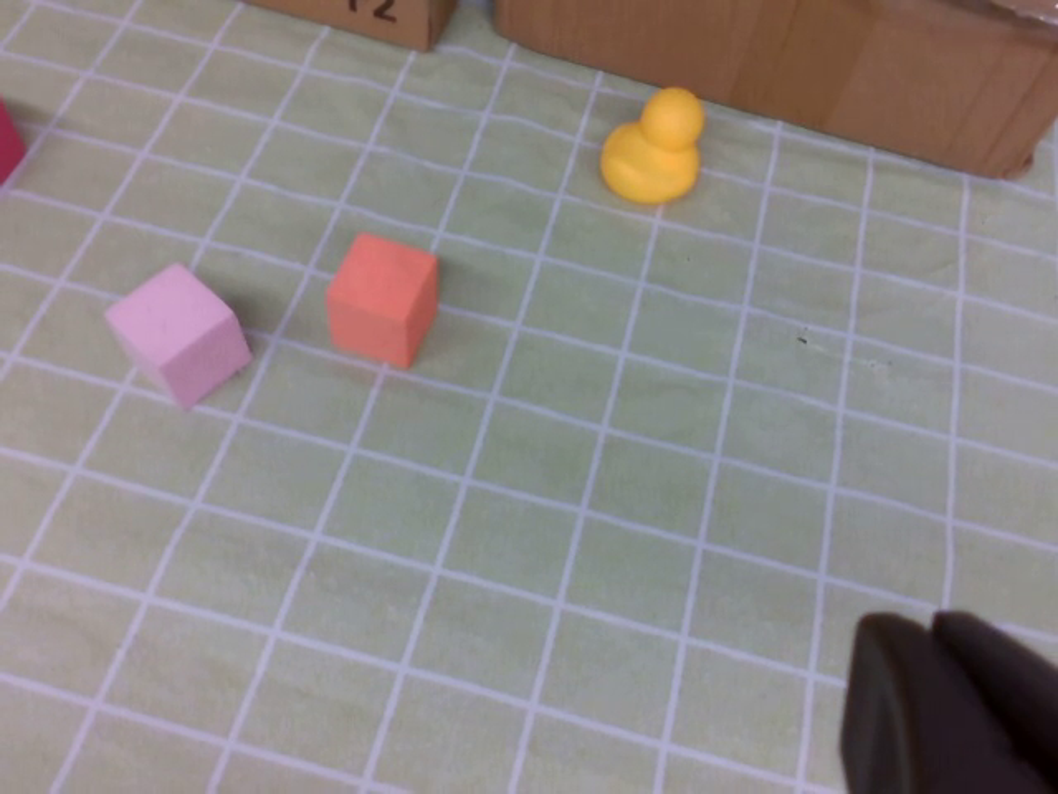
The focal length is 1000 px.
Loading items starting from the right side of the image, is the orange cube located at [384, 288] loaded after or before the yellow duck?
after
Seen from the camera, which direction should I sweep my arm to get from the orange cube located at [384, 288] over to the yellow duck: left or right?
right
